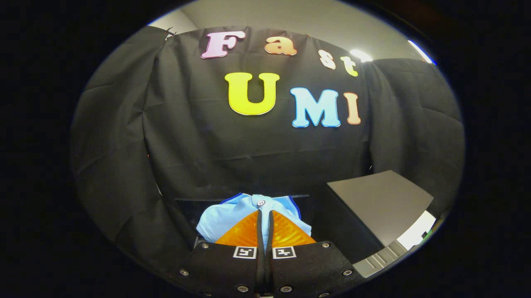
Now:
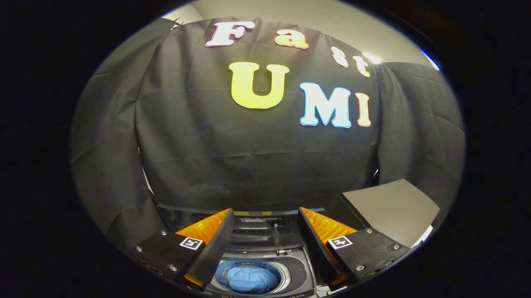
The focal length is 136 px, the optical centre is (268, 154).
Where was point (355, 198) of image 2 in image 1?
[341, 190]
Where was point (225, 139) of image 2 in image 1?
[226, 143]
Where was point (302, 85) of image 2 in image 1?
[292, 90]
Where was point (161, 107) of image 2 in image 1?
[166, 117]
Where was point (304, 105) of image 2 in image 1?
[295, 109]
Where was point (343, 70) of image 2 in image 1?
[331, 72]
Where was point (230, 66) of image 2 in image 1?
[226, 77]
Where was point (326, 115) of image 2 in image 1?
[316, 117]
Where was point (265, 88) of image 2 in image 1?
[259, 96]
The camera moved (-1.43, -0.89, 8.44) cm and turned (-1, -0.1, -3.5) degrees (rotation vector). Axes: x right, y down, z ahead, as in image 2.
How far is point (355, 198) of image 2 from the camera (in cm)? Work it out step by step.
Match in image 1: (341, 190)
Lens distortion: too large to triangulate
Depth by eye ≈ 28.7 cm
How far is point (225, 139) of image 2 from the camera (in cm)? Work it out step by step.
Match in image 1: (226, 143)
Lens distortion: small
With the camera's turn undone = (226, 143) rotated by (1, 0.1, 3.5) degrees = (227, 138)
Parallax in x = 227 - 225 = 2 px, too small to triangulate
Depth by eye ≈ 64.9 cm
